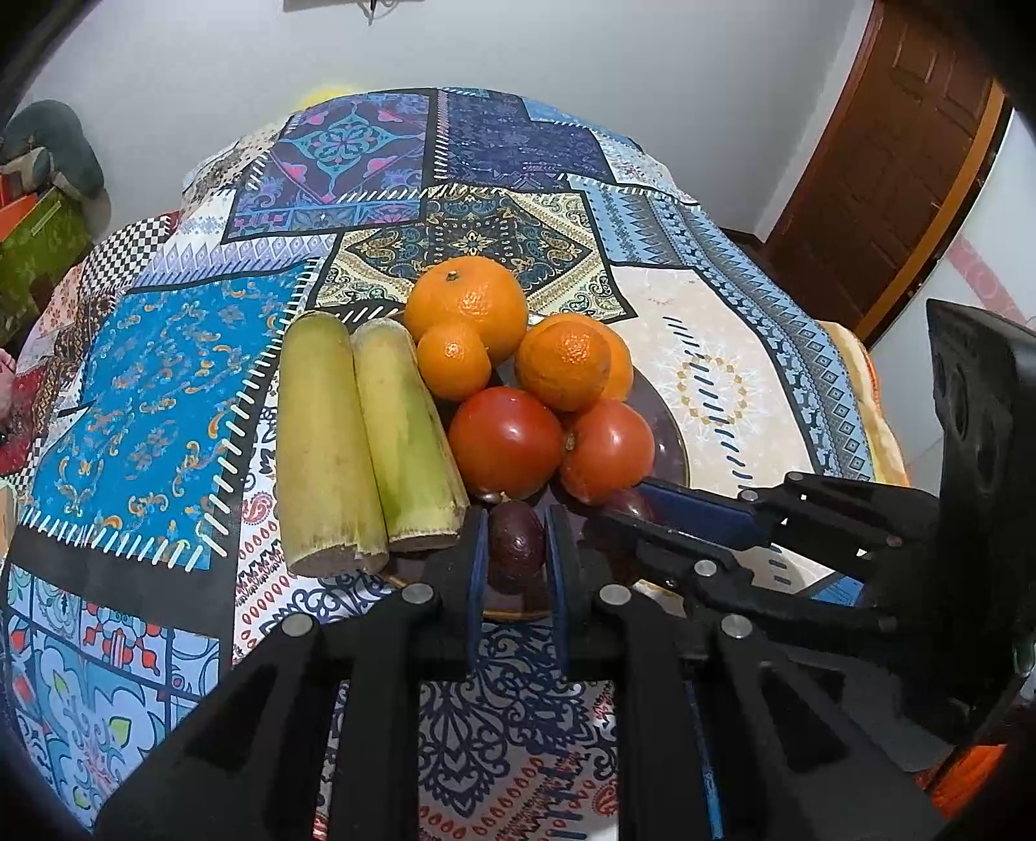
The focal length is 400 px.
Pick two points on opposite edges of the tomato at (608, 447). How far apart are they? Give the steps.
Actual size: about 4.6 cm
Edge pixels: (561, 480), (646, 422)
Apparent size = sqrt((646 - 561)^2 + (480 - 422)^2) = 103 px
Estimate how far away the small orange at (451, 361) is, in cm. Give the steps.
Actual size: about 2.9 cm
Edge pixels: (421, 375), (484, 346)
Apparent size = sqrt((484 - 421)^2 + (375 - 346)^2) = 69 px
Depth = focal length * actual size / apparent size = 400 * 2.9 / 69 = 16.8 cm
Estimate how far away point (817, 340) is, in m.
0.27
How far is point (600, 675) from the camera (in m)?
0.07
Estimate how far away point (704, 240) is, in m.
0.38
